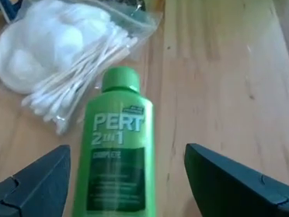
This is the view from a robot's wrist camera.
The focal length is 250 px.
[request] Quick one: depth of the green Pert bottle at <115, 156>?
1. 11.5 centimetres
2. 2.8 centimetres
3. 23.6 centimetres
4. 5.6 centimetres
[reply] 1.
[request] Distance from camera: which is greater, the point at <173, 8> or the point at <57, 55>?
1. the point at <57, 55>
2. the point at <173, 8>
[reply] 2.
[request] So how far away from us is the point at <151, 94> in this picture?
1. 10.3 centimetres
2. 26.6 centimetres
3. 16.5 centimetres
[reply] 3.
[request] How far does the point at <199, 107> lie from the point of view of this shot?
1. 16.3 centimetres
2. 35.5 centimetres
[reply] 1.
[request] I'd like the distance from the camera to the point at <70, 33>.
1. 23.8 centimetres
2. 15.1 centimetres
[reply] 2.
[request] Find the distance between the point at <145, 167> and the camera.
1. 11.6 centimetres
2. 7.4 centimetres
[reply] 1.
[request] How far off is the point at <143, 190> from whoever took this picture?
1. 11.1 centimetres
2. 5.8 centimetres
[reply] 1.
